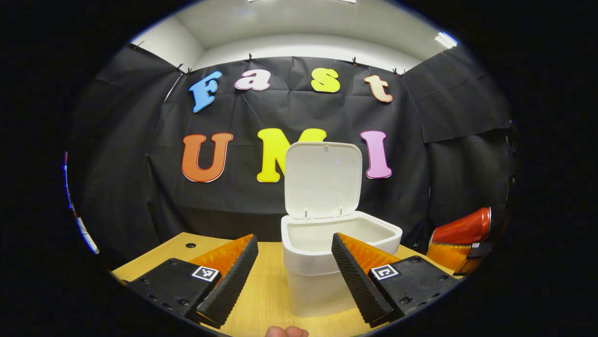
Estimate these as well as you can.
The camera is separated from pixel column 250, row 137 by 67.8 cm.
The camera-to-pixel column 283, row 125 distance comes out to 71.5 cm.
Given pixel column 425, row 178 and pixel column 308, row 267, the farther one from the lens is pixel column 425, row 178.
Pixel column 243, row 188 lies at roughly 63.2 cm from the camera.
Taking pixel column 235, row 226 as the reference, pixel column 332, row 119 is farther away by 15.4 cm.
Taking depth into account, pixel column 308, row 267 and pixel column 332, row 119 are 76.1 cm apart.
